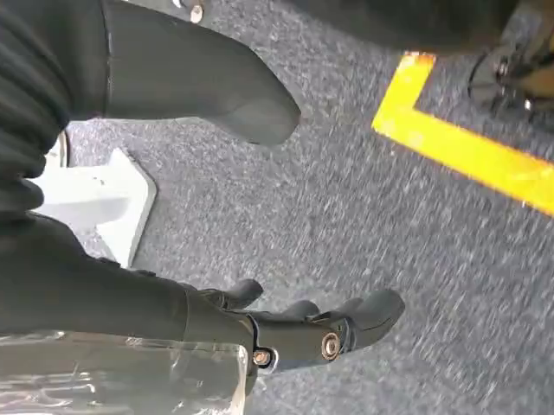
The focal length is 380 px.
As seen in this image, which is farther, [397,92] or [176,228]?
[176,228]

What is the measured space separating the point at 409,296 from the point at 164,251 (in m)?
0.61

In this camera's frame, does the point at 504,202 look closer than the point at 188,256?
Yes

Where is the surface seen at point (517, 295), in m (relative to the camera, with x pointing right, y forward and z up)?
(0.307, 0.455, -0.112)

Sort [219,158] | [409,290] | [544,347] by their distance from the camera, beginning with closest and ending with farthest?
[544,347] → [409,290] → [219,158]

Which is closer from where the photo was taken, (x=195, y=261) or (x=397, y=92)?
(x=397, y=92)

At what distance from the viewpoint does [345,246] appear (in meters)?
0.62

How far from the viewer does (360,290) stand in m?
0.60

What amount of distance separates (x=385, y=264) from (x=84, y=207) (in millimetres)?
714

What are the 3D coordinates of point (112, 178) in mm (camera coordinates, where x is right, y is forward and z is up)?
(-421, 994, 75)

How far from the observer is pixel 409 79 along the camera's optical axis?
54.1cm

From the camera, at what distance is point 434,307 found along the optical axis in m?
0.52

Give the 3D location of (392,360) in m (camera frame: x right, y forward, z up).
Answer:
(0.177, 0.559, -0.234)

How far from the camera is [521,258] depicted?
0.45 m

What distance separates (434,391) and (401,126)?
389 millimetres

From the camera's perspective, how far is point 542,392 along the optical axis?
17.15 inches

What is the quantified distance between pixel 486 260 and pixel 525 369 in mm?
143

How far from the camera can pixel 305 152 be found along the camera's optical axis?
0.67m

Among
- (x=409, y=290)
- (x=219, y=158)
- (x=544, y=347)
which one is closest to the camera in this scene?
(x=544, y=347)

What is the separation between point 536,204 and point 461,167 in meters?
0.10

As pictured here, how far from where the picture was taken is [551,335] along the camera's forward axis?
1.412 ft

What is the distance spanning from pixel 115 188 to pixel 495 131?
0.85m

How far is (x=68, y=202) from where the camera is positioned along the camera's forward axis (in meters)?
0.88
